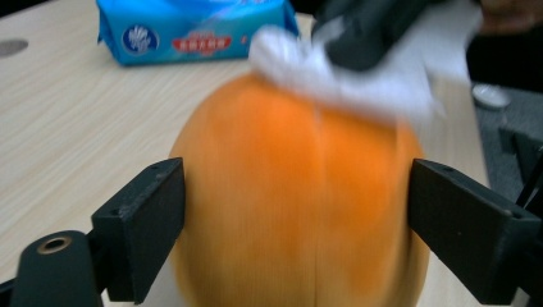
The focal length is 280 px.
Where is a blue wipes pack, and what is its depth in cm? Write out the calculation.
Pixel: (155, 31)
Endpoints: (100, 32), (297, 32)
Apparent size = 297 - 100 = 197 px
Physical size ≈ 20.3 cm
Depth = focal length × physical size / apparent size = 280 × 20.3 / 197 = 28.9 cm
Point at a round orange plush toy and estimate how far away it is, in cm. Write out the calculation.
Pixel: (299, 239)
Endpoints: (187, 190), (406, 190)
Apparent size = 406 - 187 = 219 px
Physical size ≈ 6.9 cm
Depth = focal length × physical size / apparent size = 280 × 6.9 / 219 = 8.8 cm
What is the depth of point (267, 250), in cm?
7.7
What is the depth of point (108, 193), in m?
0.19
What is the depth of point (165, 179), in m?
0.08
